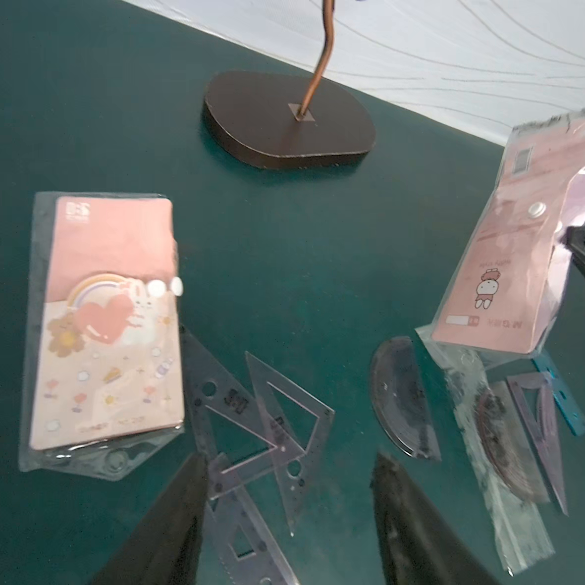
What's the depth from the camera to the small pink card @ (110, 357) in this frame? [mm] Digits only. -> 199
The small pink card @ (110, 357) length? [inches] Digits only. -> 6.2
